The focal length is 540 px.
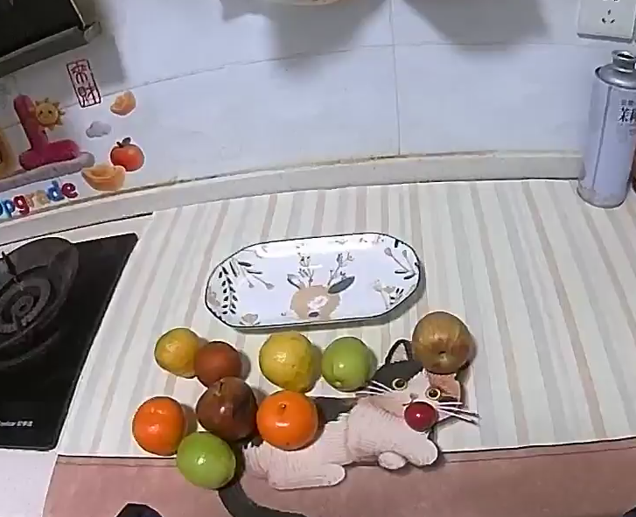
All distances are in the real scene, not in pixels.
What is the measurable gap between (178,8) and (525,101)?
0.53 metres

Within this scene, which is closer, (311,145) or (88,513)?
(88,513)

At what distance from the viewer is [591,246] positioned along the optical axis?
705 mm

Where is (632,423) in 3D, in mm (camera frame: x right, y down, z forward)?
(336, 169, 489)

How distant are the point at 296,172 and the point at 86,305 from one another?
0.39m

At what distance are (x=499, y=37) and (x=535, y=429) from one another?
1.766ft

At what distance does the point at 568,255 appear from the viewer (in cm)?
69.7

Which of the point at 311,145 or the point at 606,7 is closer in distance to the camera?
the point at 606,7

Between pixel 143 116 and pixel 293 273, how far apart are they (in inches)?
14.55

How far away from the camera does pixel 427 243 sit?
75.3cm

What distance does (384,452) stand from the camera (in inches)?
20.51

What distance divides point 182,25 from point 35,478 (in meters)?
0.64

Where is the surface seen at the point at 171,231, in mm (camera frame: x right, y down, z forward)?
(-244, -50, 882)

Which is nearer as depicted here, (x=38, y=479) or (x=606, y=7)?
(x=38, y=479)

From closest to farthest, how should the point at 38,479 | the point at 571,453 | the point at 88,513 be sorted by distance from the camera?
the point at 571,453
the point at 88,513
the point at 38,479

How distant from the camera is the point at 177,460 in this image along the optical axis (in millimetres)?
515

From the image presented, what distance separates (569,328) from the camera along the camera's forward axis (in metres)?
0.60

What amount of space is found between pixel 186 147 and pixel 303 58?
245 millimetres

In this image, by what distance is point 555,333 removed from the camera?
0.60 meters

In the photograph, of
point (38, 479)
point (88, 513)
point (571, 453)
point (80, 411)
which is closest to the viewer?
point (571, 453)

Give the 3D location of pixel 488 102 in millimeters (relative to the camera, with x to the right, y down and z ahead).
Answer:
(251, -246, 776)

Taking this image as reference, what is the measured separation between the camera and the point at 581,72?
0.72 meters

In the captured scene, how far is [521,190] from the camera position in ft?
2.70
